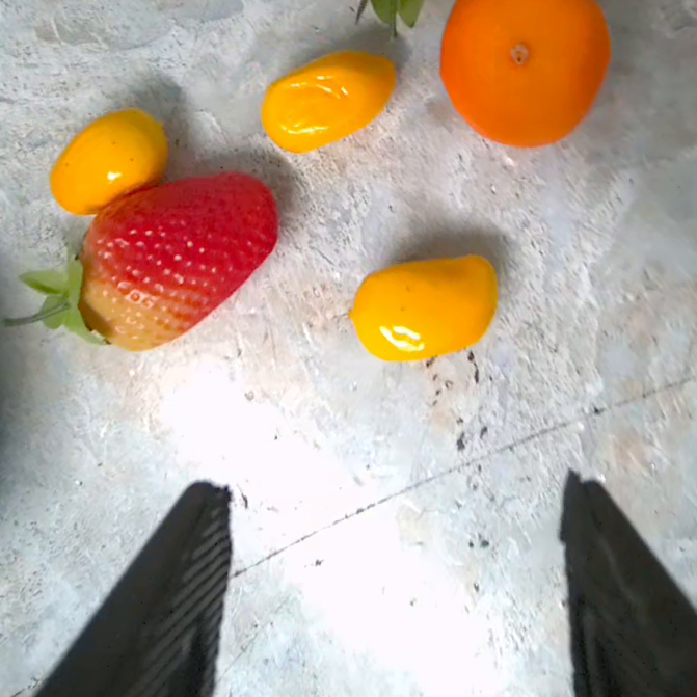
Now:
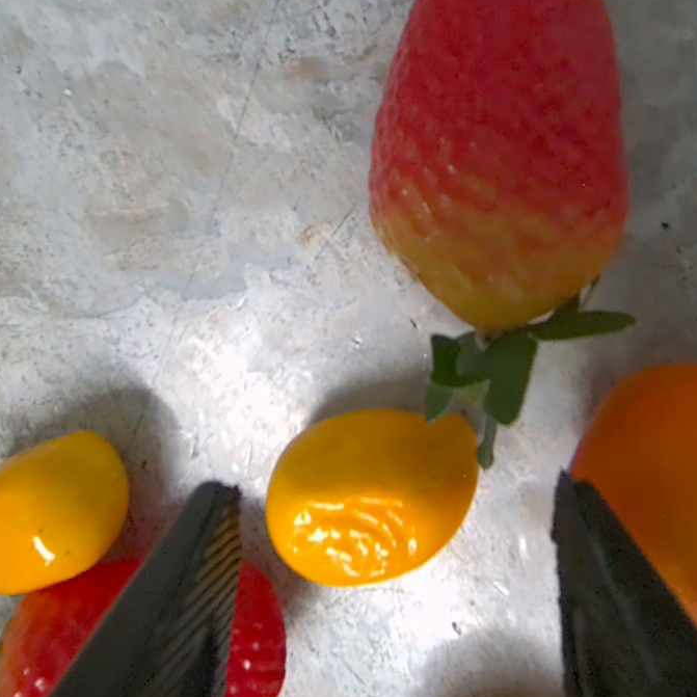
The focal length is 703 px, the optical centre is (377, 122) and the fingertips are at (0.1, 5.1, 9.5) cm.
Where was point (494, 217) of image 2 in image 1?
out of view
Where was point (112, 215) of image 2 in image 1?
out of view
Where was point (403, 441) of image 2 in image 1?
[344, 52]
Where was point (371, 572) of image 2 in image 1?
[329, 129]
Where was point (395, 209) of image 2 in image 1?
out of view
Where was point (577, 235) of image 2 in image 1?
out of view
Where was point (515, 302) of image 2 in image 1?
out of view
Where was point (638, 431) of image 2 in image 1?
out of view
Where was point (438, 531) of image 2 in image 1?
[371, 100]
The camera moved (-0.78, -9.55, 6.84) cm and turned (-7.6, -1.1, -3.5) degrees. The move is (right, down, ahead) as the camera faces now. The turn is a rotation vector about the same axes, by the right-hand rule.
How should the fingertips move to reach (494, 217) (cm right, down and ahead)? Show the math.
Match in image 1: out of view, so can't triangulate
Estimated depth ~ 9.9 cm
Right of the camera = (x - centre x) * depth / focal length = (494 - 377) * 9.9 / 703 = 1.6 cm
Down from the camera = (y - centre y) * depth / focal length = (217 - 122) * 9.9 / 703 = 1.3 cm
Offset = (right, down, depth) - fingertips = (1.6, 1.3, 9.9) - (0.1, 5.1, 9.5) = (1.5, -3.8, 0.4) cm
Between the fingers? no
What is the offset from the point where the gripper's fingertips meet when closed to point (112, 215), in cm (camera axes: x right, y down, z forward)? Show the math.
Match in image 1: out of view, so can't triangulate
Estimated depth ~ 14.7 cm
Right of the camera ~ -5.6 cm
Down from the camera ~ 1.8 cm
Offset = (right, down, depth) - fingertips = (-5.6, 1.8, 14.7) - (0.1, 5.1, 9.5) = (-5.7, -3.3, 5.2) cm
Between the fingers? no
